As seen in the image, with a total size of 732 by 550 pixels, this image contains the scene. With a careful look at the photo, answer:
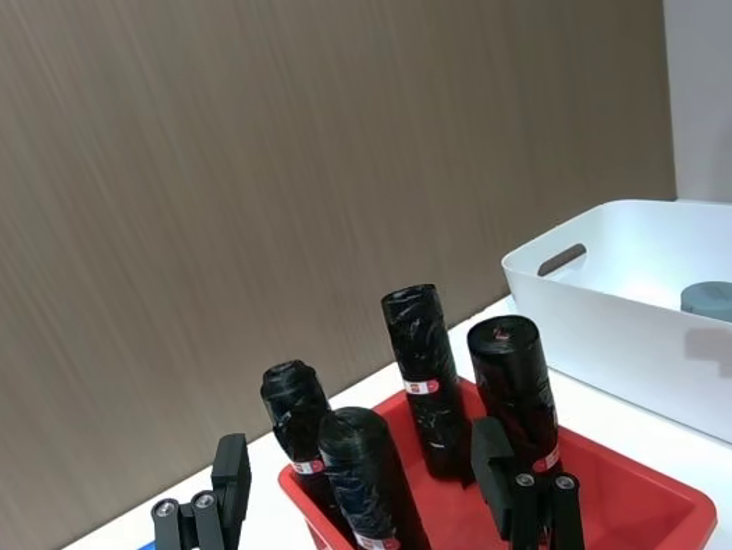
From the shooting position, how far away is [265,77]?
1.743 feet

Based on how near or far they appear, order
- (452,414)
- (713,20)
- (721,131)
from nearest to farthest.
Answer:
(452,414)
(713,20)
(721,131)

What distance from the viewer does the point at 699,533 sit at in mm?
297

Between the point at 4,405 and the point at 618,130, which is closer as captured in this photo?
the point at 4,405

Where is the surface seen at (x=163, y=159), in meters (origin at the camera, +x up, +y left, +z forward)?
(0.108, 0.189, 0.499)

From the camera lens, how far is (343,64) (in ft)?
1.867

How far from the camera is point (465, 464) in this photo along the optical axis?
46.0 centimetres

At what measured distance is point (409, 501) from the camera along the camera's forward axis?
0.322m

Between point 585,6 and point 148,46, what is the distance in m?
0.558

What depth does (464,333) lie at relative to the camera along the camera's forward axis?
69.4 centimetres

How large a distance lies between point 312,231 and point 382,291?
4.63 inches

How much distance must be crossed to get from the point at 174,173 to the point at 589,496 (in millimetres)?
433

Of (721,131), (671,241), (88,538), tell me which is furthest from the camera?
(721,131)

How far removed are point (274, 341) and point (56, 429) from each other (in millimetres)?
224

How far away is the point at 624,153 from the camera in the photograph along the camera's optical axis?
0.809 m

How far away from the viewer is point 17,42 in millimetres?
426

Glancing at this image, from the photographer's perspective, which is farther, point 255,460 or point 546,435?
point 255,460

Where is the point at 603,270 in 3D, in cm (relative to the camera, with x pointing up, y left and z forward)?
(0.5, -27.3, 64.6)

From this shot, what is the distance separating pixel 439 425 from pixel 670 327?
18.8 cm

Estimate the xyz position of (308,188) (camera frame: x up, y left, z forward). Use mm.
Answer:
(91, 62, 577)

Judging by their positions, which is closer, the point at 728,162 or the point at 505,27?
the point at 505,27

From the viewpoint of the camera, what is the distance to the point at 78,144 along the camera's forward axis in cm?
46.2

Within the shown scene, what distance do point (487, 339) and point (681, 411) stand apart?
0.699 feet
